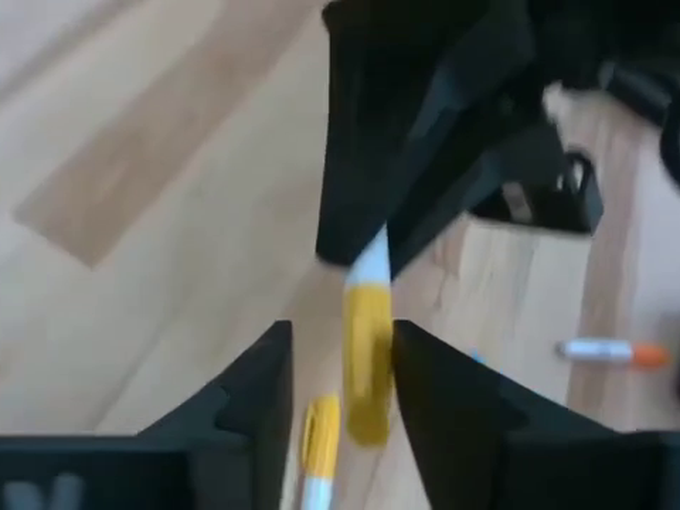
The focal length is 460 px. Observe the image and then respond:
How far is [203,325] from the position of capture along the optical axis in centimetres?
21.4

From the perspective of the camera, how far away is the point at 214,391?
69 mm

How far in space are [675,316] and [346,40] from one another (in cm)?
35.3

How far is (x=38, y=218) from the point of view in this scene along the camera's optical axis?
201mm

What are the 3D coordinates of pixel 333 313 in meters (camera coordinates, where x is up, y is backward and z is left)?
(-0.031, -0.245, 0.004)

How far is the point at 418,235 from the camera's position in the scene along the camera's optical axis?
139mm

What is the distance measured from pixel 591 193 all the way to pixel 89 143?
233 millimetres

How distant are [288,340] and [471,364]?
0.04 meters

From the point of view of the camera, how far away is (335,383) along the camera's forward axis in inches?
9.03

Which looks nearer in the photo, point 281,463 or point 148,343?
point 281,463

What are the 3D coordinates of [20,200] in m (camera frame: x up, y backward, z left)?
(0.026, -0.201, 0.149)

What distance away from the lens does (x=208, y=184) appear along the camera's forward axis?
0.24 m

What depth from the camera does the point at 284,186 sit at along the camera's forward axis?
26.4 cm

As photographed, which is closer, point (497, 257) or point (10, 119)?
point (10, 119)

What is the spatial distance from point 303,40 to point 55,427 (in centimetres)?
28.0

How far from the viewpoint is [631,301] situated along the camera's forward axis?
1.133 ft

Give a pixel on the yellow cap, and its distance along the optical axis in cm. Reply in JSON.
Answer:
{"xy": [367, 360], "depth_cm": 10.5}

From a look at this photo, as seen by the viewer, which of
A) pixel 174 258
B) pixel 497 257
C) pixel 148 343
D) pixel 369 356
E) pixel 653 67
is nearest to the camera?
pixel 369 356
